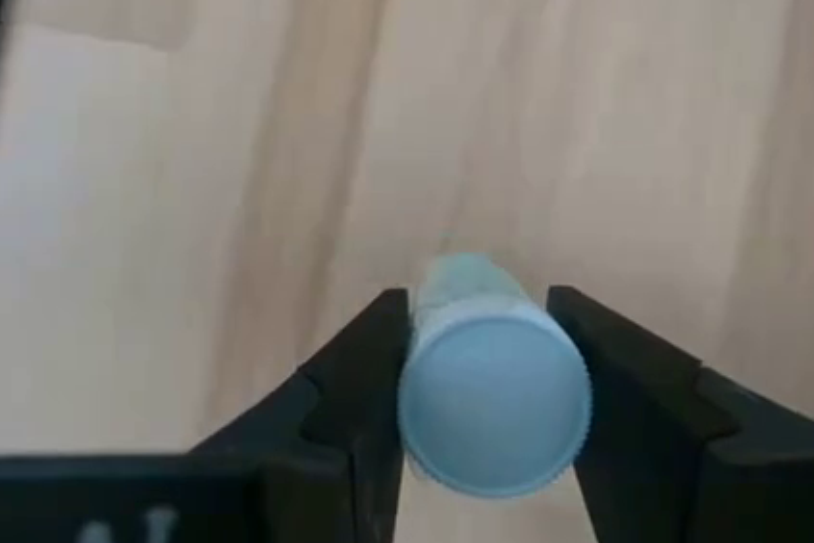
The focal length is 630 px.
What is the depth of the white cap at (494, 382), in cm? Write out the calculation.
Actual span ≈ 2.6 cm
Edges: (494, 295), (494, 495)
Apparent span = 495 - 295 = 200 px
Distance = focal length * actual span / apparent span = 630 * 2.6 / 200 = 8.2 cm
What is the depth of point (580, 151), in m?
0.148
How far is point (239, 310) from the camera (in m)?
0.153
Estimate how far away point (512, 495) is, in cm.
8.3
